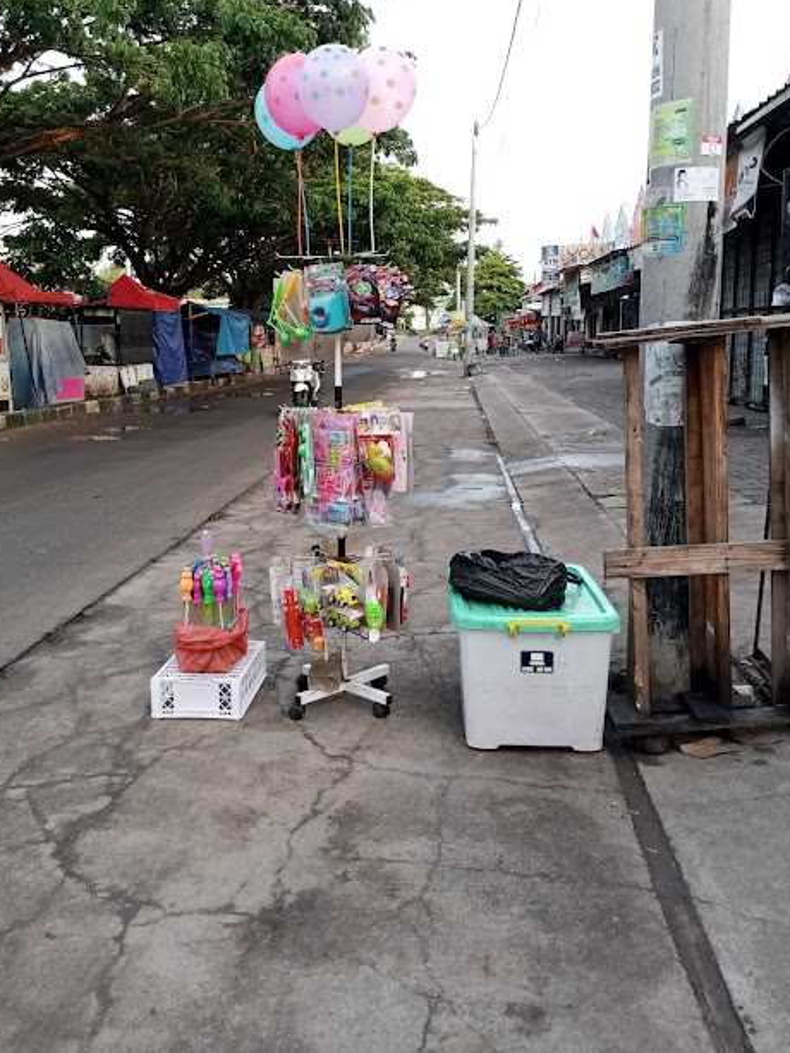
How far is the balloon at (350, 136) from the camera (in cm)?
500.2
